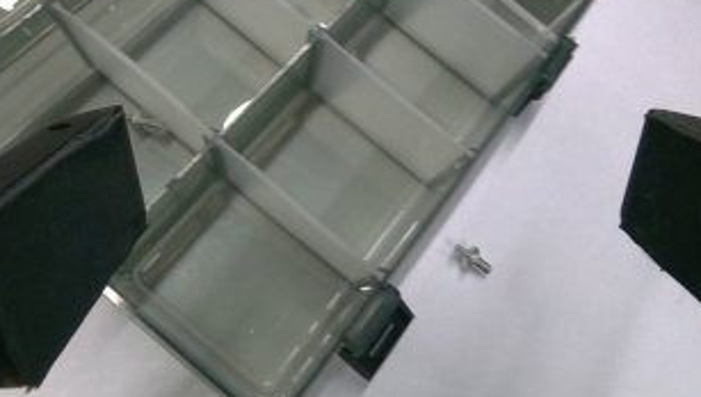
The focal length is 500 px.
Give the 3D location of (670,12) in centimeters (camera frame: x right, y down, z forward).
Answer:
(16.0, -9.3, 24.0)

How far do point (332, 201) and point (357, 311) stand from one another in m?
0.056

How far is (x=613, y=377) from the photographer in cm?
19.3

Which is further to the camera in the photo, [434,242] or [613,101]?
[613,101]

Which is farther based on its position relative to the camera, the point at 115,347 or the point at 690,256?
the point at 115,347

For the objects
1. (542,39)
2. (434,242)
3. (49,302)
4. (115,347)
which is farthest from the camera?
(542,39)

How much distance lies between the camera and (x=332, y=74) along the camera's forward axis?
172mm

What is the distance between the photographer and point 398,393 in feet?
0.582

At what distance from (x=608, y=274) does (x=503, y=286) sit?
0.154 feet

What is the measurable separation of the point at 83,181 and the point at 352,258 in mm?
88

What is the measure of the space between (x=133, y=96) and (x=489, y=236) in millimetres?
144

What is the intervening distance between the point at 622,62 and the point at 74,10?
22.8 cm

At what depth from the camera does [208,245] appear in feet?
0.578

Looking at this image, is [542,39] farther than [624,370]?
Yes

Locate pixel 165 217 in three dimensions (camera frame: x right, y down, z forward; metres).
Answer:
(-0.061, 0.006, 0.164)

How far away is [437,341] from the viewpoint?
0.184 m

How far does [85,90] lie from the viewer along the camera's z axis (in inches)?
7.05

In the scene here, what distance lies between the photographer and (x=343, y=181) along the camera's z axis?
0.624ft

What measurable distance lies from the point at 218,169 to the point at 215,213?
0.017m

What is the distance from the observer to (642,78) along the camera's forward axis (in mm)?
228

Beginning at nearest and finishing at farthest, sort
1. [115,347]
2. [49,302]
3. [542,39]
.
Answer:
1. [49,302]
2. [115,347]
3. [542,39]

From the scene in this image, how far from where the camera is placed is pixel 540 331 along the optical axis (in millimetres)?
192

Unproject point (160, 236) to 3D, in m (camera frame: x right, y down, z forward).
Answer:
(-0.065, 0.013, 0.172)
